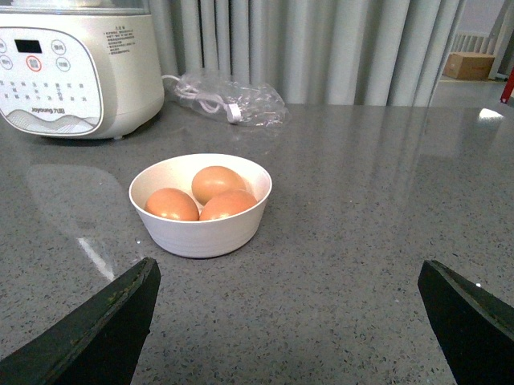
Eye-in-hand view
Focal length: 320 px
Determine the axial distance between the fingertips and the bowl at x=217, y=237. Tell me briefly. The bowl at x=217, y=237 is 114 millimetres ahead.
Determine the axial distance between the fingertips and the smooth egg at x=170, y=204. Tell me briefly. The smooth egg at x=170, y=204 is 141 millimetres ahead.
How far should you strafe to line up with the bowl at x=217, y=237? Tell me briefly. My estimate is 38 millimetres left.
Need to know: does aligning with the smooth egg at x=170, y=204 require a leftward move of the jaws? yes
